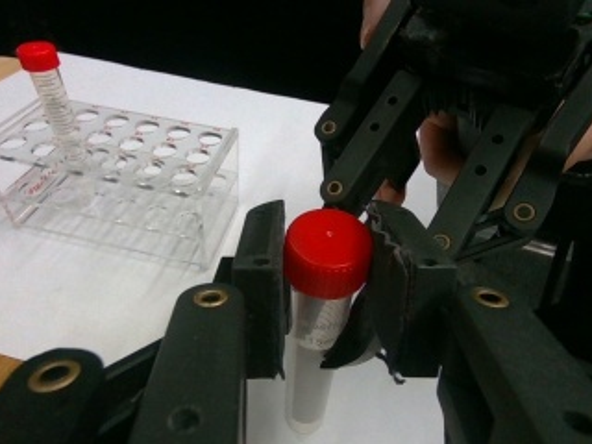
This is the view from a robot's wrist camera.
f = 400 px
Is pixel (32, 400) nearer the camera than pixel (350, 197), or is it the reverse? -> pixel (32, 400)
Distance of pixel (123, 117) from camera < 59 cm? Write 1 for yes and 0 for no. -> 1
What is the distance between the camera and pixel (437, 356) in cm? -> approx. 7.7 cm
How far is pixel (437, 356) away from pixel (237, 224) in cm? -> approx. 26.0 cm
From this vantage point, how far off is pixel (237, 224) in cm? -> approx. 32.5 cm
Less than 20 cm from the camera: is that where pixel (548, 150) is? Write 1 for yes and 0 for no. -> 1
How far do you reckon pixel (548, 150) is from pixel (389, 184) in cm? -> approx. 5.8 cm
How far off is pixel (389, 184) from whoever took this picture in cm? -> approx. 15.6 cm
